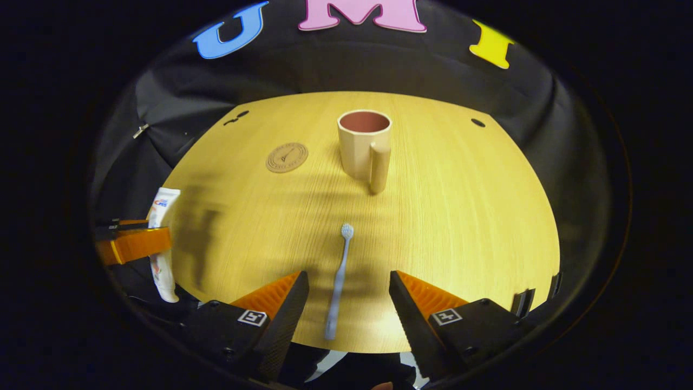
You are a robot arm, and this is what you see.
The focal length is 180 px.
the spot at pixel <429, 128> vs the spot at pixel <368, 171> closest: The spot at pixel <368, 171>
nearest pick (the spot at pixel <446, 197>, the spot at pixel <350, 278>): The spot at pixel <350, 278>
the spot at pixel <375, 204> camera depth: 9.8 inches
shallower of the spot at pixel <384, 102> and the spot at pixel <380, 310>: The spot at pixel <380, 310>
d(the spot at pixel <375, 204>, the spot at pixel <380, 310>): 6.5 inches
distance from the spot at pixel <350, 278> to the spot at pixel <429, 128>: 15.5 inches
